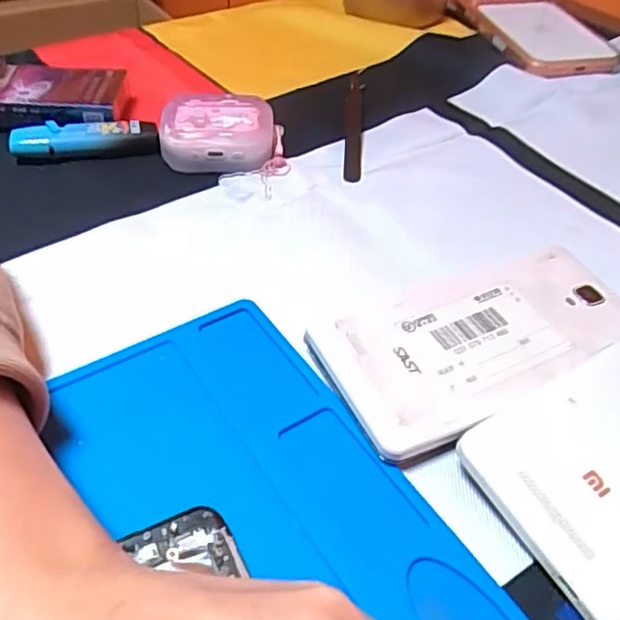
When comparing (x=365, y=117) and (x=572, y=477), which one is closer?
(x=572, y=477)

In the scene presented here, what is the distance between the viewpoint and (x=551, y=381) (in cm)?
25.4

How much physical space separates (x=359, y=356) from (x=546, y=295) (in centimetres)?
9.8

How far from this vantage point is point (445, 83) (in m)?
0.458

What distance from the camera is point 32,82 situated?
0.394 meters

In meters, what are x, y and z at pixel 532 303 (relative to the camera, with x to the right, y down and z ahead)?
(0.098, -0.003, 0.289)

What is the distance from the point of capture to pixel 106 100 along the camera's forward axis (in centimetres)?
38.4

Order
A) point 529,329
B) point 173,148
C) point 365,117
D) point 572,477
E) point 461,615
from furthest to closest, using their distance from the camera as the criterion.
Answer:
point 365,117 → point 173,148 → point 529,329 → point 572,477 → point 461,615

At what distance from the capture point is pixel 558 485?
22.5 cm

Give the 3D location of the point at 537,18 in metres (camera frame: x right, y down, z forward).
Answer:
(0.192, -0.248, 0.548)

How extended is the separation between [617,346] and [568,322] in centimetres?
2.3

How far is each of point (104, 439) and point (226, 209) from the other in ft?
0.502

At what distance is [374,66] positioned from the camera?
0.484 m

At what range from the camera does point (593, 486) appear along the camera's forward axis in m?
0.226

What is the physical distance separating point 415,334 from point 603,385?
0.073 metres

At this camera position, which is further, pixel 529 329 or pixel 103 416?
pixel 529 329

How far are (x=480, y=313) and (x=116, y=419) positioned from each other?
159mm

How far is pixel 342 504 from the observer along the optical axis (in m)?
0.229

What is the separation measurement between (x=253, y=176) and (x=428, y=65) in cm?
19.8

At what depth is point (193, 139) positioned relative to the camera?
0.355 meters

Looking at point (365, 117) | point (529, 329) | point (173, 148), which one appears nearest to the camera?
point (529, 329)

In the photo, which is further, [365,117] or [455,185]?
[365,117]

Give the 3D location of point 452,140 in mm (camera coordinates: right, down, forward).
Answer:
(91, -108, 410)
